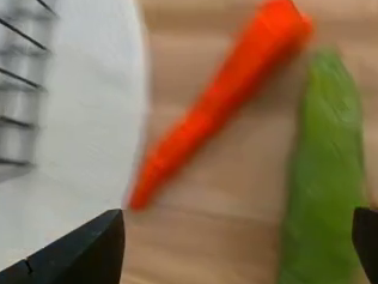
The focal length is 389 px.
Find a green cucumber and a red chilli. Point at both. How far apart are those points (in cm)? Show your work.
Green cucumber: pixel (323, 205), depth ≈ 19.8 cm
Red chilli: pixel (221, 98), depth ≈ 21.6 cm
Offset in the image plane ≈ 7.7 cm
Depth offset = 21.6 − 19.8 = 1.8 cm
Total distance = √(offset in the image plane² + depth offset²) = √(7.7² + 1.8²) = 7.9 cm
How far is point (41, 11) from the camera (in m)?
0.262
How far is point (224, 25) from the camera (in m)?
0.234
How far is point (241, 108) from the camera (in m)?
0.229
